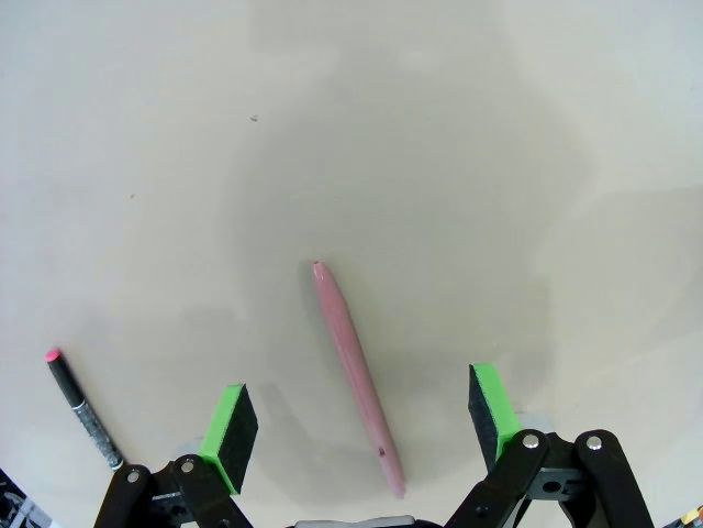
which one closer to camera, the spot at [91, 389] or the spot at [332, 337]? the spot at [332, 337]
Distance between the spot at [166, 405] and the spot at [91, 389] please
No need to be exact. ~0.05 meters
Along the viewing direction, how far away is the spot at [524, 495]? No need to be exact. ~0.08 meters
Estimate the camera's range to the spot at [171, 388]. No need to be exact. ~0.18 meters
